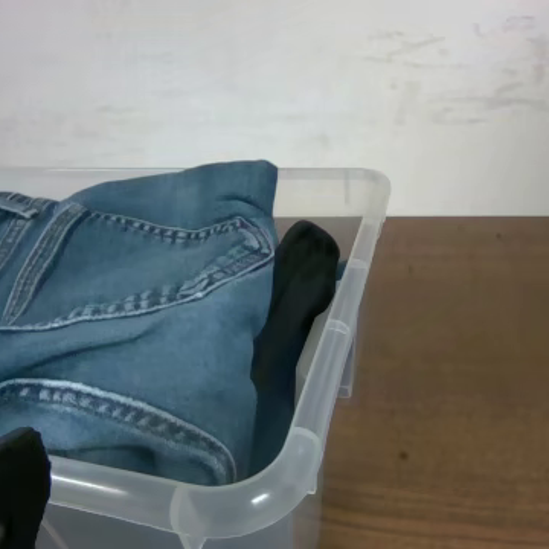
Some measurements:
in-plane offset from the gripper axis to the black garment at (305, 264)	Right 1.2 centimetres, then down 3.9 centimetres.
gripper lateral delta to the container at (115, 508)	Left 4.5 centimetres.
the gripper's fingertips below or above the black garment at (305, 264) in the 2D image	Below.
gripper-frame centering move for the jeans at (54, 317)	Left 10.9 centimetres, then down 4.5 centimetres.
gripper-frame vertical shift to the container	Down 4.3 centimetres.
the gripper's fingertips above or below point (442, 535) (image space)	Above.
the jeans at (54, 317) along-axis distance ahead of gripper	13.1 centimetres.
